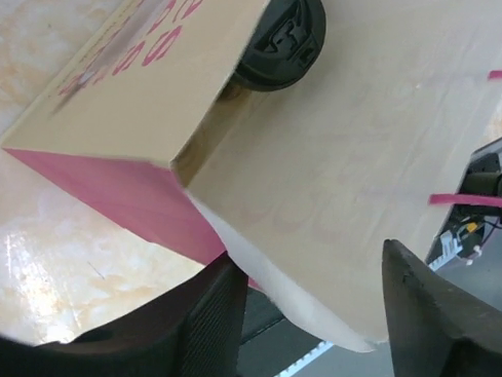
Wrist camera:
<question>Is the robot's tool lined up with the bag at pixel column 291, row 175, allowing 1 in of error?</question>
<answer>no</answer>
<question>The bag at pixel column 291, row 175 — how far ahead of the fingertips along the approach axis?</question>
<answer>96 mm</answer>
